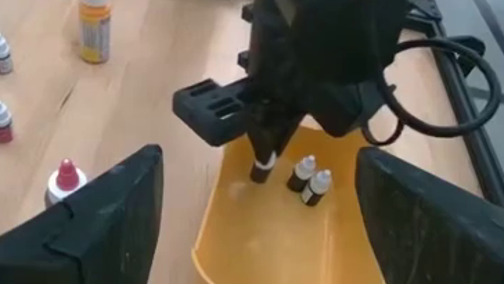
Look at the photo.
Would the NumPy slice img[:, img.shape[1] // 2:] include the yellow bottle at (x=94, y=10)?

no

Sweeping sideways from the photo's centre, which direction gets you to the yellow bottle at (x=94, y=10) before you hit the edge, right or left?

left

